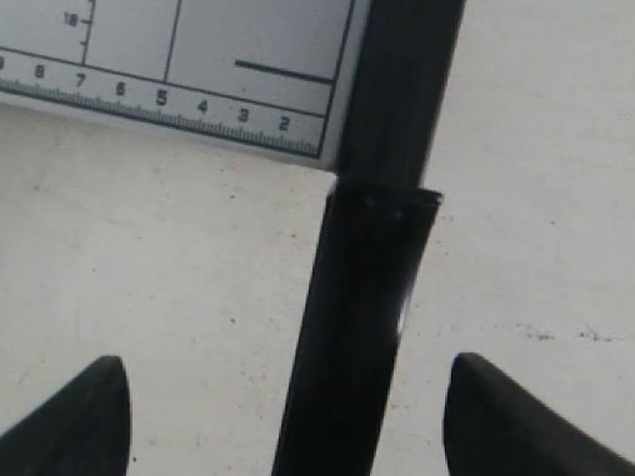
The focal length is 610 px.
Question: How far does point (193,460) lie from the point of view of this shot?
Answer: The photo places point (193,460) at a depth of 19.4 cm.

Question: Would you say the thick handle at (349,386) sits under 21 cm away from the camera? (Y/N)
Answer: Y

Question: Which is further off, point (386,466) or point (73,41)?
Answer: Ranking point (386,466) and point (73,41) by depth, the farther comes out as point (386,466).

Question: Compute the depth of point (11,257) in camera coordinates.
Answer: Seen from the camera, point (11,257) lies at a depth of 19.0 cm.

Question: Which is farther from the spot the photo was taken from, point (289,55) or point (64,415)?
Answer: Checking point (289,55) against point (64,415), the farther from the camera turns out to be point (289,55).

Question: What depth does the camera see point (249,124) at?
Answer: Point (249,124) sits 15.0 cm from the camera.

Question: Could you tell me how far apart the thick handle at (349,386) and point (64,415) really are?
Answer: A string stretched from the thick handle at (349,386) to point (64,415) would measure 4.9 cm.

